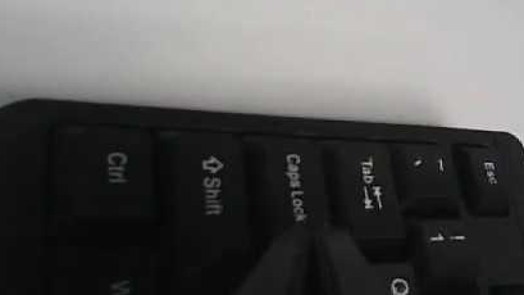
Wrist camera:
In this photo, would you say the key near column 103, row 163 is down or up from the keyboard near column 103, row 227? up
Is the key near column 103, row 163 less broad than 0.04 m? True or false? true
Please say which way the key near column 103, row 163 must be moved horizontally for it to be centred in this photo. right
